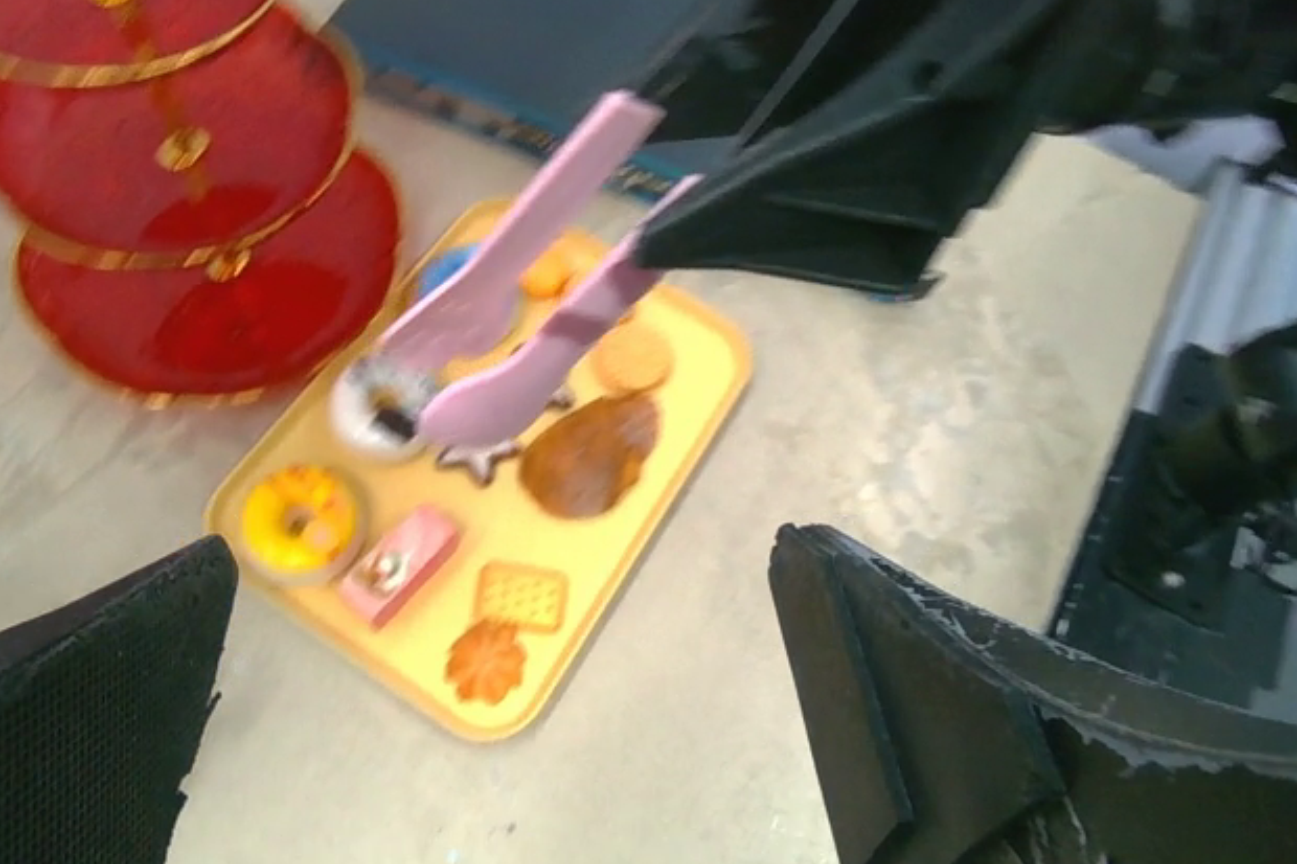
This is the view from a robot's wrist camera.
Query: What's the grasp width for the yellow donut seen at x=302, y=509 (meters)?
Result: 0.065 meters
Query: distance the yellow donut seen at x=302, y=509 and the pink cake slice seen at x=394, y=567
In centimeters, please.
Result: 6.6 centimeters
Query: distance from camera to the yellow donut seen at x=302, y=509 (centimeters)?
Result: 49.3 centimeters
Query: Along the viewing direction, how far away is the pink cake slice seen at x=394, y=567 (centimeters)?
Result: 47.0 centimeters
